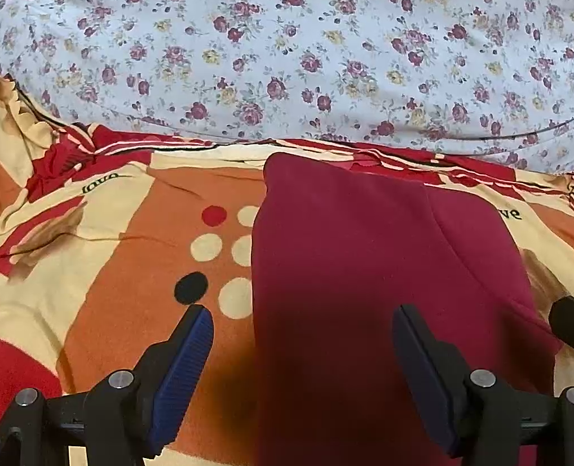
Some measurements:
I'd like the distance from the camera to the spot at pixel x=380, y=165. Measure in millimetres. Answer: 435 millimetres
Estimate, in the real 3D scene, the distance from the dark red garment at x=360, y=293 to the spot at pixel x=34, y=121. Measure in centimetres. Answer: 52.2 centimetres
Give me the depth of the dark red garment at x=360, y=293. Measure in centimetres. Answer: 19.6 centimetres
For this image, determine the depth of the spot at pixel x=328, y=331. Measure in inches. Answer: 7.2 inches
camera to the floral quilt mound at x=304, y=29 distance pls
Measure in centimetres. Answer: 42.7 centimetres
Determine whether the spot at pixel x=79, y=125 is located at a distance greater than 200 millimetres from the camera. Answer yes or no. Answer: yes
